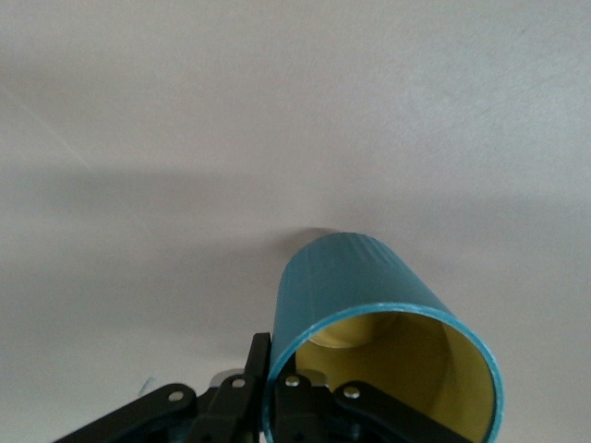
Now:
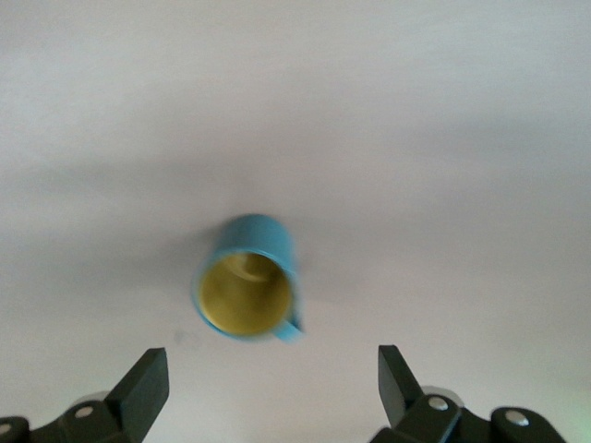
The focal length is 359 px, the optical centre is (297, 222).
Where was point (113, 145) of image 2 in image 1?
[108, 80]
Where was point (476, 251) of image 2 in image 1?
out of view
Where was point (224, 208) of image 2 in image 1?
[257, 208]
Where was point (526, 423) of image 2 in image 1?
on the gripper
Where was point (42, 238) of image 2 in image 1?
out of view
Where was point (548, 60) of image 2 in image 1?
out of view
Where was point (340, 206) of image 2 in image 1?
[433, 237]
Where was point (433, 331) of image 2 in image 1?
out of view
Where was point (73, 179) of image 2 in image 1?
[36, 122]
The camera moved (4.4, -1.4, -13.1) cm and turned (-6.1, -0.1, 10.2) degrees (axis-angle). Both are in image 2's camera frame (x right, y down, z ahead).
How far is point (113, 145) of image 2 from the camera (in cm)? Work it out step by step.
In image 1: (108, 80)
Lens distortion: small
Corrected for the turn = (108, 80) rotated by (6.1, 0.1, -10.2) degrees = (74, 72)
Parallax in y = 72 - 145 = -73 px
Pixels from centre = 72 - 222 = -150 px
Depth = (focal length · move down - pixels from centre · move ahead) / parallax = (359 · (-1.4) - (-150) · (-13.1)) / (-73) = (-502.6 - 1965) / (-73) = -2467.6 / (-73) = 33.8 cm
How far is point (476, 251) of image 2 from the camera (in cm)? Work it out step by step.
In image 1: out of view, so can't triangulate
Estimated depth ≈ 38.2 cm
